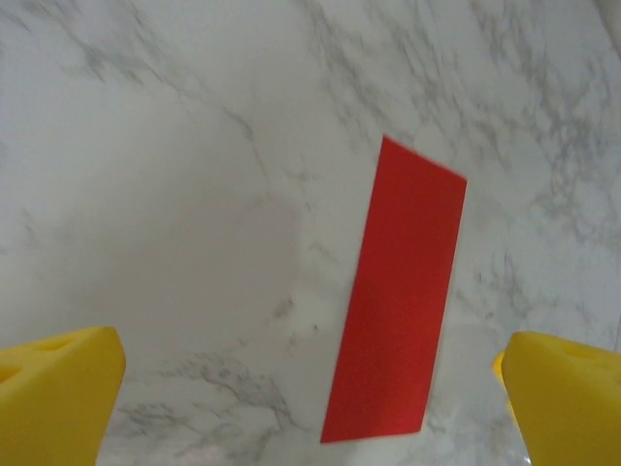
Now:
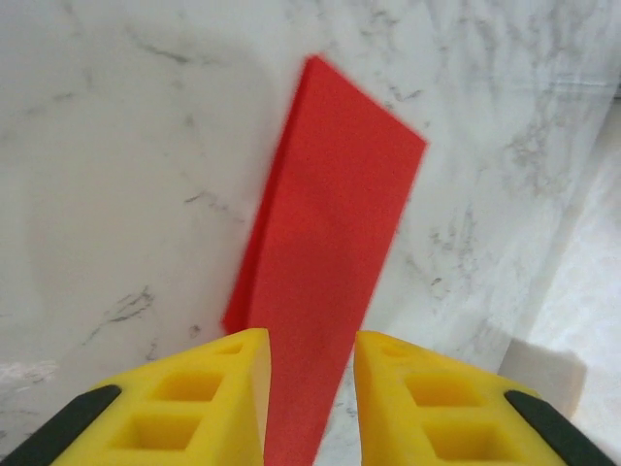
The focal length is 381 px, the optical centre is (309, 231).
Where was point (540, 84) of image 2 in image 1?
[551, 152]
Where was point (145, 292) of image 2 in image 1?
[291, 301]
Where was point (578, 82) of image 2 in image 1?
[595, 143]
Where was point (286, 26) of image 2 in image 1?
[352, 154]
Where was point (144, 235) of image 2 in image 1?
[290, 268]
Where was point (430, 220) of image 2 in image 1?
[471, 263]
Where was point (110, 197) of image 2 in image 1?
[276, 248]
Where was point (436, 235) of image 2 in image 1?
[479, 274]
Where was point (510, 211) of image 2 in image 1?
[554, 256]
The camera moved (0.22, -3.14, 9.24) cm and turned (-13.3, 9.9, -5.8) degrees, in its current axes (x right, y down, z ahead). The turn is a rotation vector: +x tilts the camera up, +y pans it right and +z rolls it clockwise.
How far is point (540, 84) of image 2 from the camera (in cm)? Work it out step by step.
Same point in image 1: (551, 152)
Lens distortion: small
Without the rotation = (551, 152) rotated by (13.3, -9.9, 5.8) degrees = (490, 88)
Disparity in x = 490 − 540 = -50 px
Pixels from centre = 490 − 309 = 181 px
Depth = (focal length × move right − pixels from centre × move ahead) ÷ disparity = (381 × 0.22 − 181 × 9.24) ÷ (-50) = (83.82 − 1672.44) ÷ (-50) = -1588.62 ÷ (-50) = 31.8 cm
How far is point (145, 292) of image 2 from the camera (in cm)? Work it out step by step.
Same point in image 1: (291, 301)
Lens distortion: small
Without the rotation = (291, 301) rotated by (13.3, -9.9, 5.8) degrees = (222, 207)
Disparity in y = 207 − 292 = -85 px
Pixels from centre = 207 − 231 = -24 px
Depth = (focal length × move down − pixels from centre × move ahead) ÷ disparity = (381 × (-3.14) − (-24) × 9.24) ÷ (-85) = (-1196.34 − (-221.76)) ÷ (-85) = -974.58 ÷ (-85) = 11.5 cm
